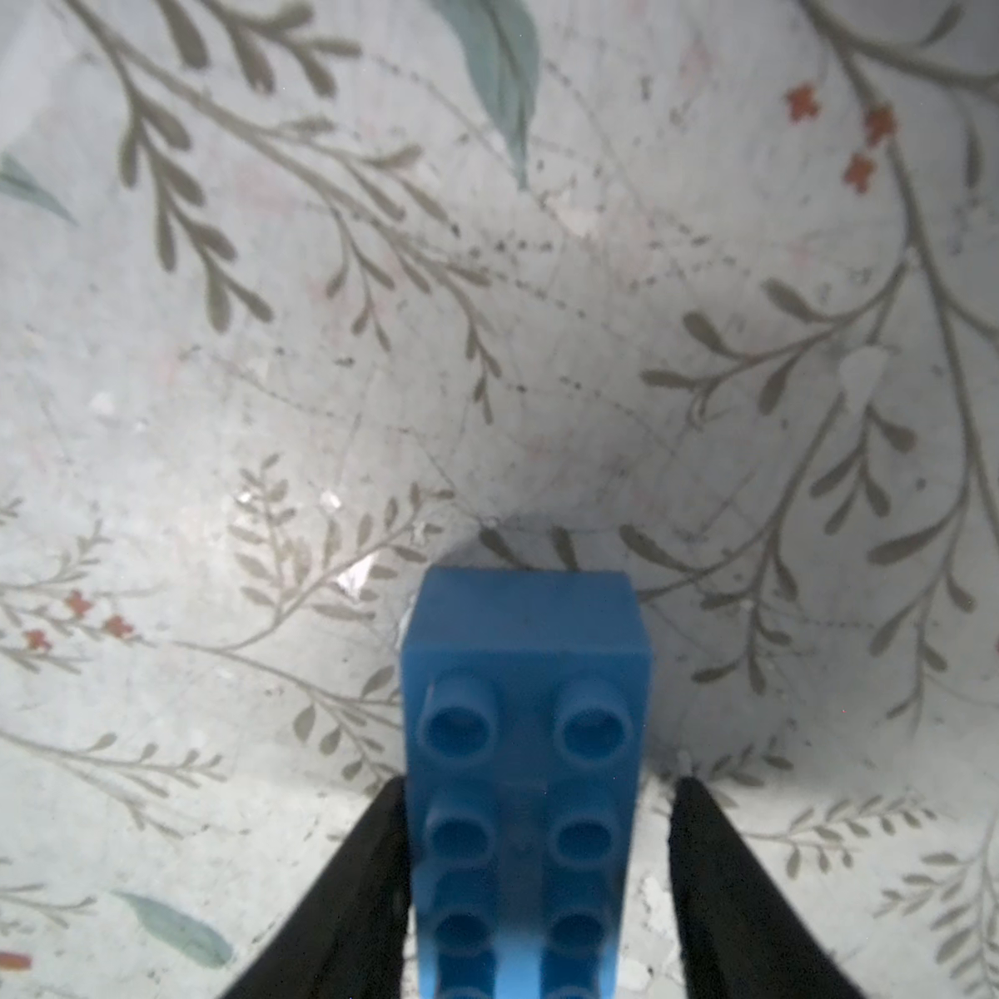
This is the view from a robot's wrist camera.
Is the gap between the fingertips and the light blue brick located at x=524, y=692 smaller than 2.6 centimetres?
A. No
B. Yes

A.

